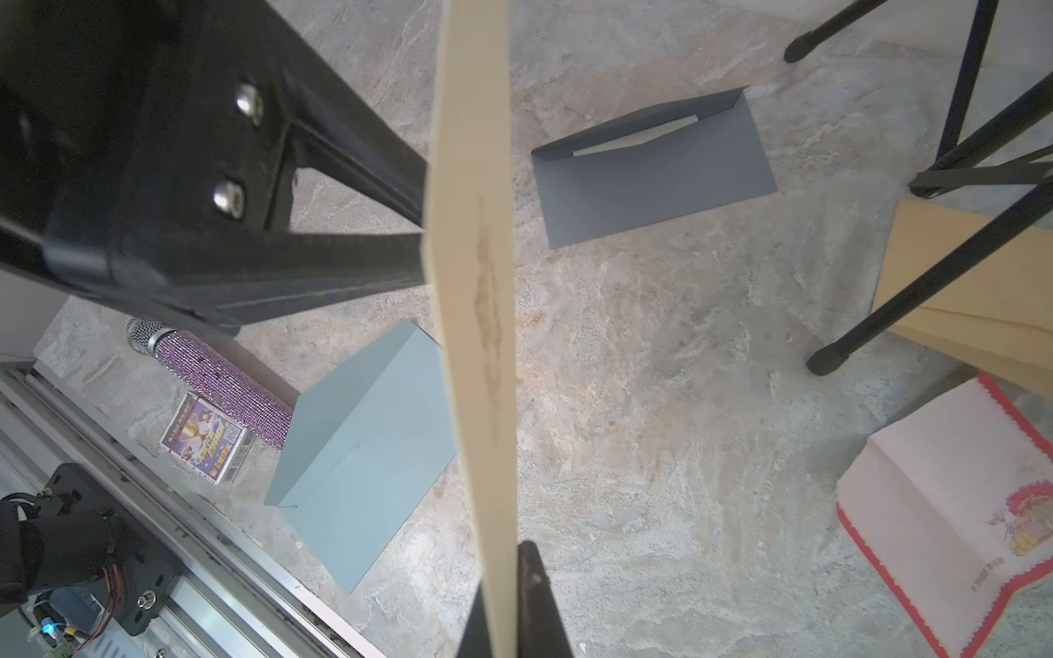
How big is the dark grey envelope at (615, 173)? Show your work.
True size ≈ 22.7 cm
Opposite edges: (538, 193), (758, 137)
Apparent size = √((758 − 538)² + (193 − 137)²) = 227 px
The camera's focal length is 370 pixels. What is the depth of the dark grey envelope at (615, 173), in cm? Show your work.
Distance from the camera = focal length × true size / apparent size = 370 × 22.7 / 227 = 37.0 cm
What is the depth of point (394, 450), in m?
0.367
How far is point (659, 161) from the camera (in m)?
0.386
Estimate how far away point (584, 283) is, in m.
0.372
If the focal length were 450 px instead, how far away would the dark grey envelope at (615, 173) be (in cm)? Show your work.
Distance from the camera = focal length × true size / apparent size = 450 × 22.7 / 227 = 45.0 cm
